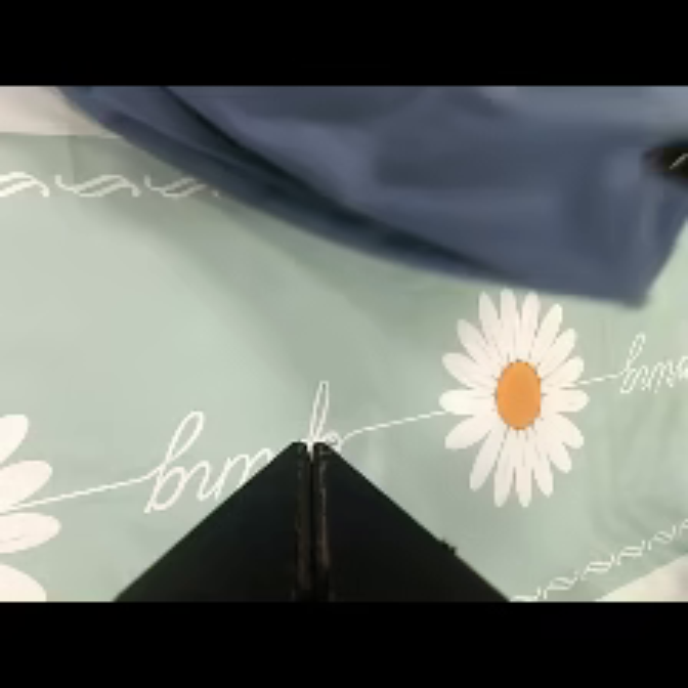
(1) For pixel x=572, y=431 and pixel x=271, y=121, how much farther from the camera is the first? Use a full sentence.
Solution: The depth of pixel x=572, y=431 minus the depth of pixel x=271, y=121 comes out to 4.7 inches.
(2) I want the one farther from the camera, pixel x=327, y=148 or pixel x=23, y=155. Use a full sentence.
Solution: Of the two, pixel x=327, y=148 and pixel x=23, y=155, the farther is pixel x=327, y=148.
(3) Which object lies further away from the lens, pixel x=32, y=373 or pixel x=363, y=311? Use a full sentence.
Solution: For pixel x=32, y=373 versus pixel x=363, y=311, the deeper object is pixel x=363, y=311.
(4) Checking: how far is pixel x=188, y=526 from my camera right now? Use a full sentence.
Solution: Pixel x=188, y=526 has a depth from the camera of 12.0 inches.
